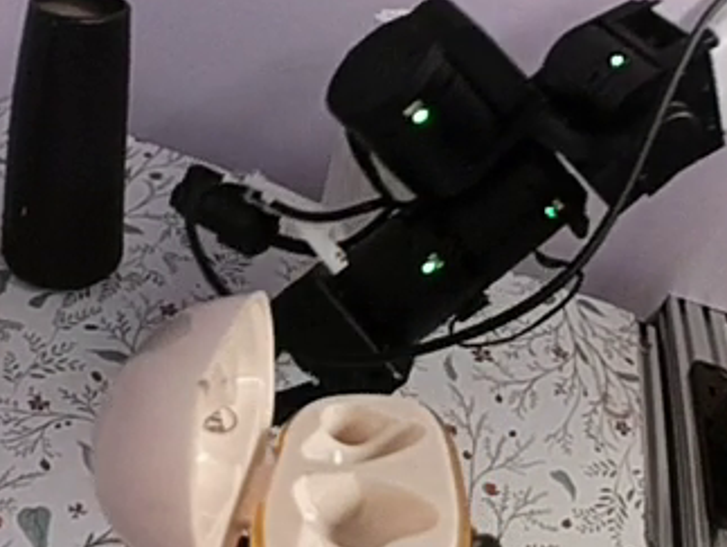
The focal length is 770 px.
> Estimate depth: pixel (588, 397).
approx. 23.6 inches
> Can you tell how far pixel (244, 521) is from the camera?
approx. 3.2 inches
> Depth of pixel (471, 347) from the viewer?
approx. 24.4 inches
